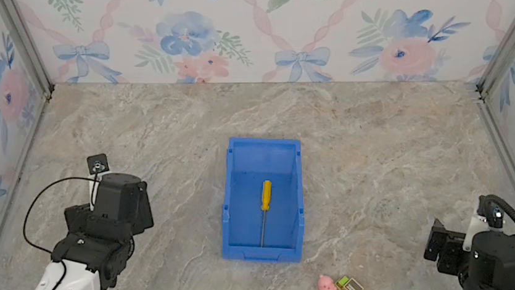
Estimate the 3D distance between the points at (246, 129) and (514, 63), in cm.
68.8
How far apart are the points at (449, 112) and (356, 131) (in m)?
0.25
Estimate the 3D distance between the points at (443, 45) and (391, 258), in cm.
56.5
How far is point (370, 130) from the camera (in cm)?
113.8
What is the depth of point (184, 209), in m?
1.00
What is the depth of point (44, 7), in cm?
107.2
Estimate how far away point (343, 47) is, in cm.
116.6
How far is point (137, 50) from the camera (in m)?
1.17
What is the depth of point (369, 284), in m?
0.90
